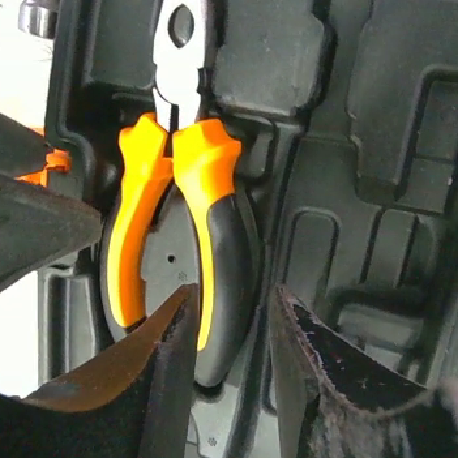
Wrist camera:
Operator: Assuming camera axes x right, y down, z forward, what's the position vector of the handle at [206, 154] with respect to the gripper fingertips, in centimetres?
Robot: (-0.8, -4.2, 0.6)
